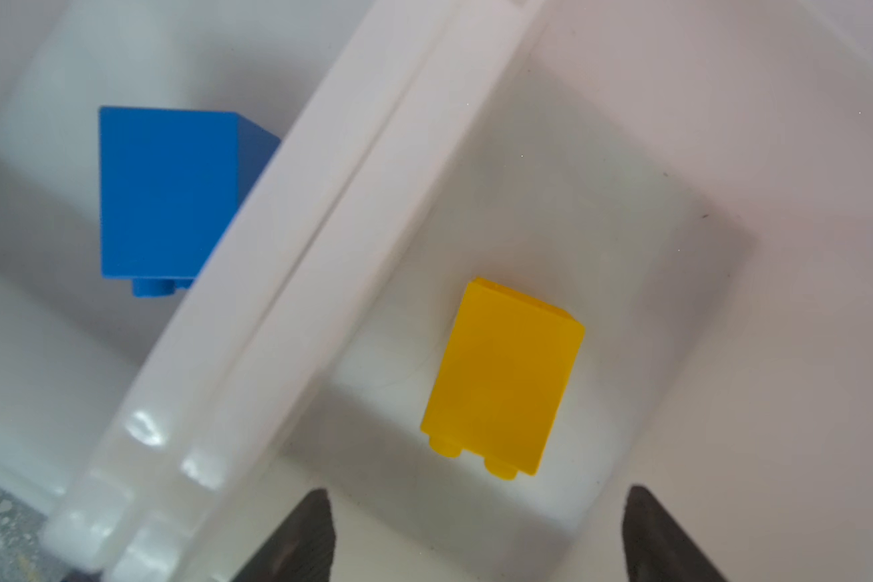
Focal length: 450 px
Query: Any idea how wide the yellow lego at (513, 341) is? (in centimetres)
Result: 3.2 centimetres, roughly.
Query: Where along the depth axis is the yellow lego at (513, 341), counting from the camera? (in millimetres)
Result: The depth is 115 millimetres.
